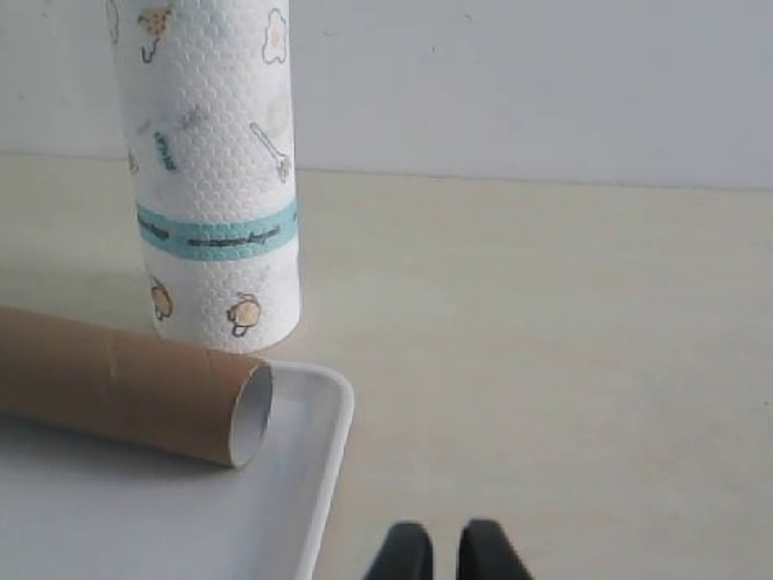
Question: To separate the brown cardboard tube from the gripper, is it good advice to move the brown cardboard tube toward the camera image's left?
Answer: Yes.

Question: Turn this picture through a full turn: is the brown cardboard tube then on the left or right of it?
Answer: Left.

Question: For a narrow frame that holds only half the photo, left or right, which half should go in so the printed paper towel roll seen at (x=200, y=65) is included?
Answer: Left.

